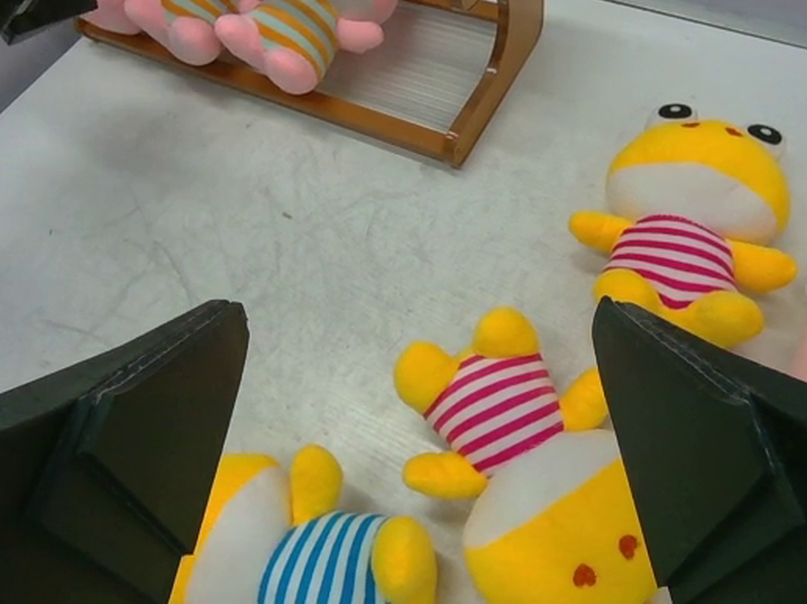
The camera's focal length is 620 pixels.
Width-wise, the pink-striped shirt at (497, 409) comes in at 8 cm.
